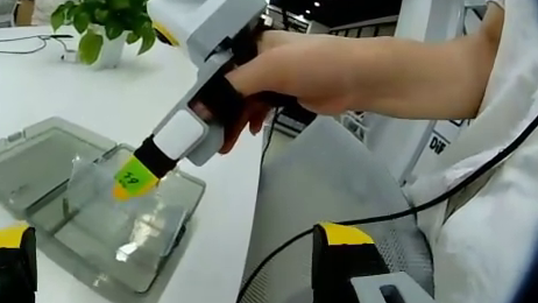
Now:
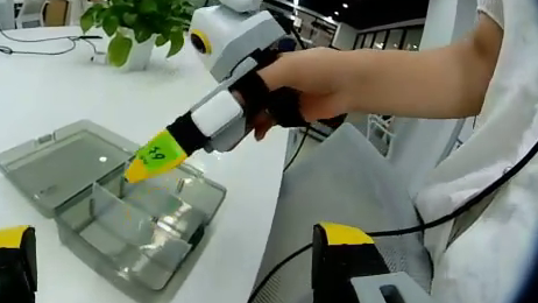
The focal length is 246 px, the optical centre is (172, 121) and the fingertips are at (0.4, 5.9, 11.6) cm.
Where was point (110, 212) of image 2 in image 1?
[84, 212]
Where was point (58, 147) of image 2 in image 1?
[29, 145]
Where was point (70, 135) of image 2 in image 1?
[41, 133]
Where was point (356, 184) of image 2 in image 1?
[338, 174]
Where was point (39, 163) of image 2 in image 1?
[9, 162]
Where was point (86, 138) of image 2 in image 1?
[58, 135]
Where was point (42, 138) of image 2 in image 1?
[12, 136]
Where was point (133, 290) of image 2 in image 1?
[115, 294]
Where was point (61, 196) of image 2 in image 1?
[32, 196]
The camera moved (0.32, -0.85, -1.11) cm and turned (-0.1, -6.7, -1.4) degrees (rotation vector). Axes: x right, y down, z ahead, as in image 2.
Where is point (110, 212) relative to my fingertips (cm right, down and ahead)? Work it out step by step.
Match in image 1: (84, 212)
Lens distortion: too large to triangulate
Depth by eye: about 23.0 cm
Right of the camera: about -6.3 cm
Down from the camera: about 9.2 cm
From the fingertips = (right, down, depth) - fingertips = (-6.3, 9.2, 23.0) - (0.4, 5.9, 11.6) = (-6.7, 3.3, 11.4) cm
Would the fingertips close on that exact spot? no
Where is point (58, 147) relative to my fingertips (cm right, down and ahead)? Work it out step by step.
Match in image 1: (29, 145)
Lens distortion: too large to triangulate
Depth by eye: about 29.8 cm
Right of the camera: about -15.0 cm
Down from the camera: about 3.5 cm
From the fingertips = (right, down, depth) - fingertips = (-15.0, 3.5, 29.8) - (0.4, 5.9, 11.6) = (-15.4, -2.4, 18.2) cm
Would the fingertips close on that exact spot? no
